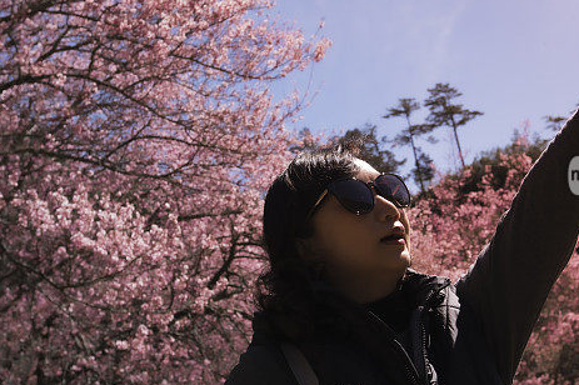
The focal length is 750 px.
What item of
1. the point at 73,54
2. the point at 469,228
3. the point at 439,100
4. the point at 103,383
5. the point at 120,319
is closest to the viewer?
the point at 120,319

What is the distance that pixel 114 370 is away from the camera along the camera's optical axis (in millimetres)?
5704

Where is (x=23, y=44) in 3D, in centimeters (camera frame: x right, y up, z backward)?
(-206, 115, -592)

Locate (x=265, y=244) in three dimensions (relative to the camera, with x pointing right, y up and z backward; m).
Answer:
(-0.05, -0.11, -1.58)

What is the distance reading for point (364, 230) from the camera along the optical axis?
4.73 ft

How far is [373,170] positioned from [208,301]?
455cm

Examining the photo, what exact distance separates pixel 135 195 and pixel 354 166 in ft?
16.6

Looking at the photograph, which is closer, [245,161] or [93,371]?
[93,371]

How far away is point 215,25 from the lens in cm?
616

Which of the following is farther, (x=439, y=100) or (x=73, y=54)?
(x=439, y=100)

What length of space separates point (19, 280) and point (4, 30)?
1.79 m

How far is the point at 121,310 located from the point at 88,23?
2337mm

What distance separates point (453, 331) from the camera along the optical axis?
4.37 feet

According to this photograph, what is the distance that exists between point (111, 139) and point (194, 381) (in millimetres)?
2343

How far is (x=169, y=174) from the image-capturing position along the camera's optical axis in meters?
5.78

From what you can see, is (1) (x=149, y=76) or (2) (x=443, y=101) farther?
(2) (x=443, y=101)

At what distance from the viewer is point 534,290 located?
134cm

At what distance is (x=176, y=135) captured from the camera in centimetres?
657

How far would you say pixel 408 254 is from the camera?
1.44 meters

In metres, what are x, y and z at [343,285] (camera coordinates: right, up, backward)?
(0.11, -0.18, -1.46)

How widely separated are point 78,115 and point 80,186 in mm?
809

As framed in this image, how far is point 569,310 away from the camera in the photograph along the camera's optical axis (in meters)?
9.35

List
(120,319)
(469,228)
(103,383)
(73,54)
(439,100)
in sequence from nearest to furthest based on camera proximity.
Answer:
1. (120,319)
2. (103,383)
3. (73,54)
4. (469,228)
5. (439,100)
